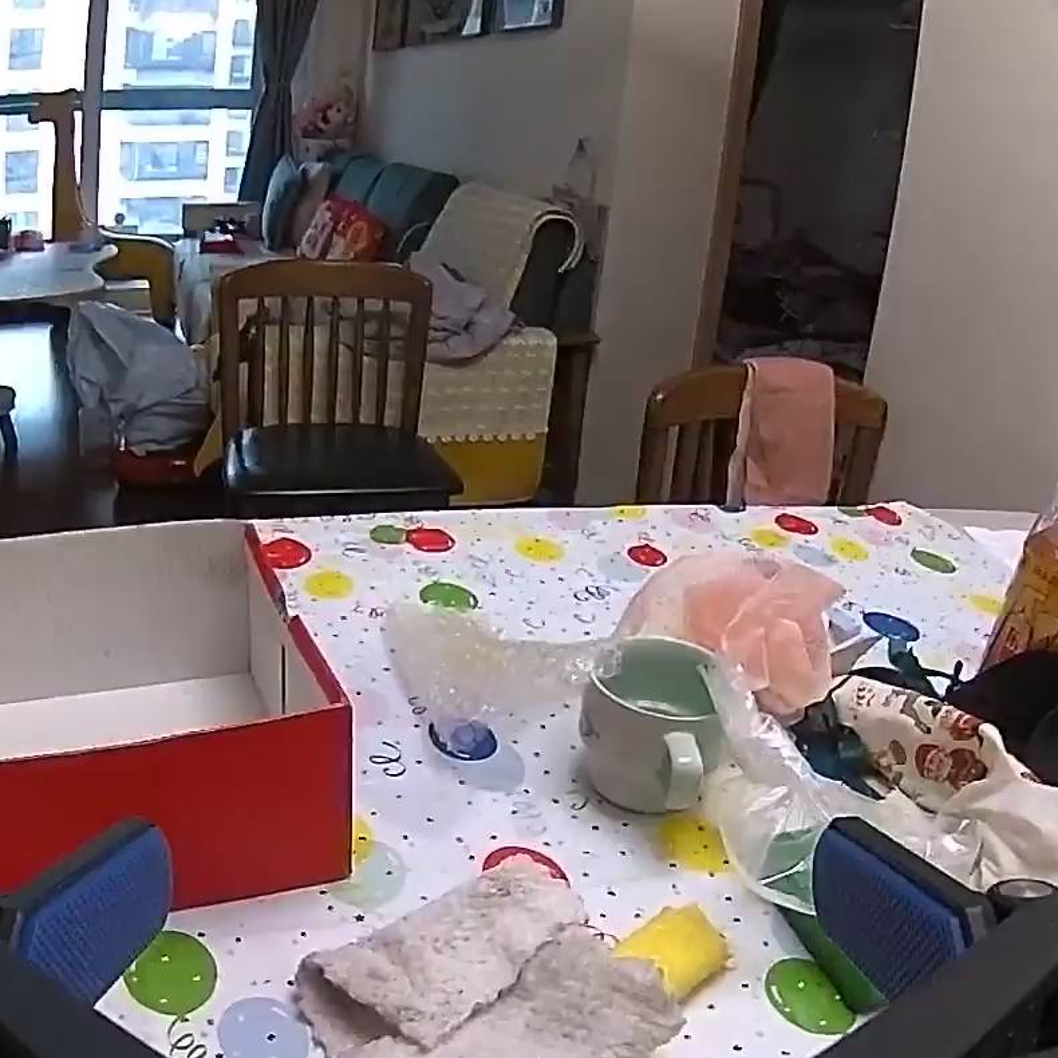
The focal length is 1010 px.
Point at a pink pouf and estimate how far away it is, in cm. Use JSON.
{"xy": [753, 618], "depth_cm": 58.2}
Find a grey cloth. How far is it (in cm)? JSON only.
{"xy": [478, 987], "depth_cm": 40.3}
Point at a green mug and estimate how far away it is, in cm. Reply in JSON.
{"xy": [644, 726], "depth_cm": 51.5}
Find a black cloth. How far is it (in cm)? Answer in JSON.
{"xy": [1033, 719], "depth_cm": 58.8}
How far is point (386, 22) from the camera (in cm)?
394.4
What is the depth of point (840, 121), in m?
3.704
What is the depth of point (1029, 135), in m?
1.130
